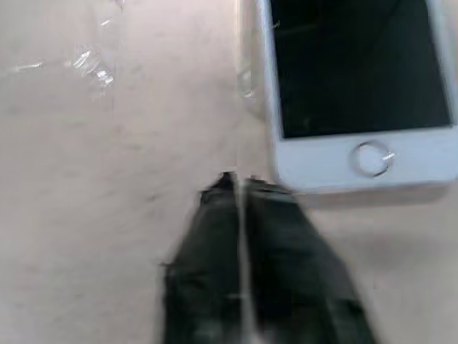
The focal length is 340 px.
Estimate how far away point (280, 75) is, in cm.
10.7
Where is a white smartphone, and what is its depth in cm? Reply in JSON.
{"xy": [386, 125], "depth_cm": 10.2}
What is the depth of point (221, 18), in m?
0.126
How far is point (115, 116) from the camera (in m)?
0.126
